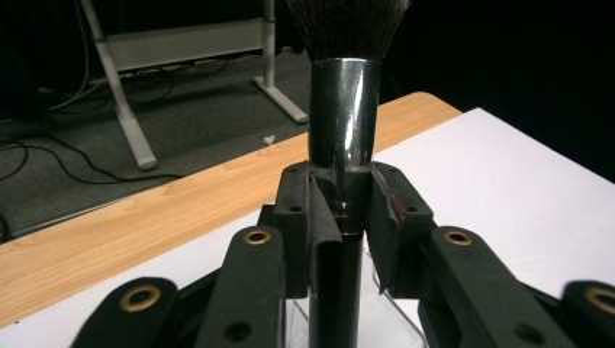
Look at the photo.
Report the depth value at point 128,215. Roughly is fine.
About 0.3 m from the camera.
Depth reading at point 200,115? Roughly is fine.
About 1.6 m.
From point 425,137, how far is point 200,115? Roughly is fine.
It's about 1.4 m.
